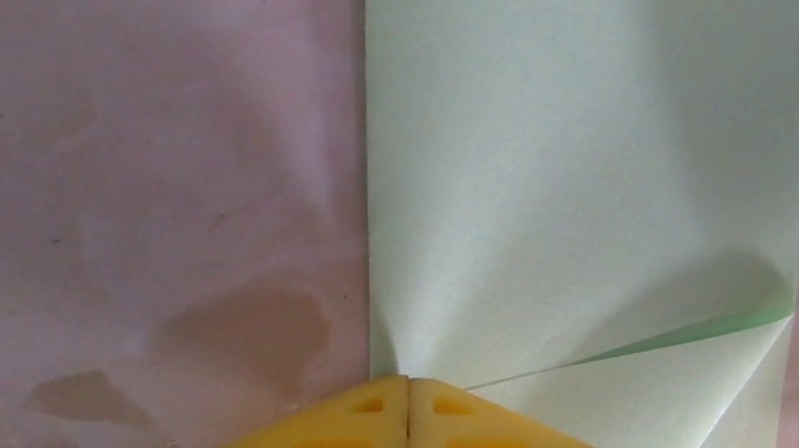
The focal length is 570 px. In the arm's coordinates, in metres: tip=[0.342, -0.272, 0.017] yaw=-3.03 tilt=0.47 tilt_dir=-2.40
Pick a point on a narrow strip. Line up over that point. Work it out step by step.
Narrow strip: pixel (587, 95)
Where the gripper would land: (405, 402)
Offset right in the picture ≈ 0.032 m
Offset up in the picture ≈ 0.051 m
Picture right, in the arm's axes = (cos(yaw), sin(yaw)) = (cos(-3.03), sin(-3.03)) = (-0.994, -0.111)
Picture up, in the arm's axes = (-sin(yaw), cos(yaw)) = (0.111, -0.994)
Move = offset right × picture right + offset up × picture up = 0.032 × (-0.994, -0.111) + 0.051 × (0.111, -0.994) = (-0.026, -0.054) m
New position = tip + move = (0.342, -0.272) + (-0.026, -0.054) = (0.316, -0.326) m
Length of the move = √((-0.026)² + (-0.054)²) = 0.060 m
Lined up already (within 0.02 m)? 0.060 ≥ 0.02, so no
